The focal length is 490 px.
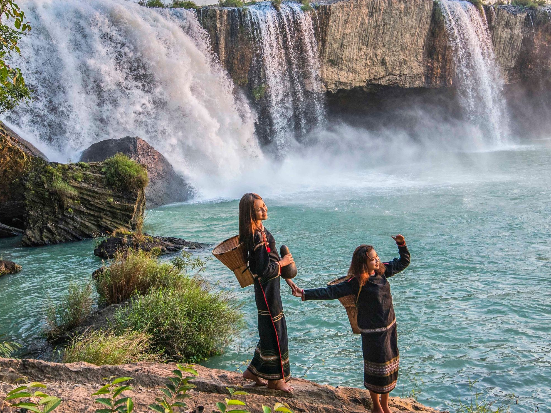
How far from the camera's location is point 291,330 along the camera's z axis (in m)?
6.00

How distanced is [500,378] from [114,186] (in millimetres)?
10310

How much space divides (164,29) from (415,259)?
17597 mm

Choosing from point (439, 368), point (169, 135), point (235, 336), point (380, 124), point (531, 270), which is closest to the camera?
point (439, 368)

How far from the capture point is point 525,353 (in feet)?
17.1

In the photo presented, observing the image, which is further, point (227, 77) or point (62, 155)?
point (227, 77)

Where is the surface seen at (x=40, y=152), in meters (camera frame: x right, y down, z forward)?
(-7.58, -1.75, 15.20)

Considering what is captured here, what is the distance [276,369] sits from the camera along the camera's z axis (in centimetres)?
331

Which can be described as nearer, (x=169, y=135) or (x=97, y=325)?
(x=97, y=325)

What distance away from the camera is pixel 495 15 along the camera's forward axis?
29864mm

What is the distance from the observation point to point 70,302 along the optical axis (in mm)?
5951

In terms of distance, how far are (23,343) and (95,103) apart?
16.1 metres

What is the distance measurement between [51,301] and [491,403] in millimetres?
5644

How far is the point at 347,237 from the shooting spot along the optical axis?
1059cm

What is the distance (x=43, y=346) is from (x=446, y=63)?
28560 mm

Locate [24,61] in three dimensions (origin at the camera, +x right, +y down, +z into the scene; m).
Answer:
(-9.69, -5.60, 18.25)

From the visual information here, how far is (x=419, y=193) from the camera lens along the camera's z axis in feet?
53.1

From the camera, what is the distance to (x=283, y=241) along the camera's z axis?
35.0 ft

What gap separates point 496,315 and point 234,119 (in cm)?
1896

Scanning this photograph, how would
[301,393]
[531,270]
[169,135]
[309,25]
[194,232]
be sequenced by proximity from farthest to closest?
[309,25] → [169,135] → [194,232] → [531,270] → [301,393]

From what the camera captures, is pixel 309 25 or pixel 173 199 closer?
pixel 173 199

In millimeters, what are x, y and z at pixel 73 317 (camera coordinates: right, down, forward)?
(-2498, 1370, 5827)

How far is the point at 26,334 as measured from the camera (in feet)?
19.2
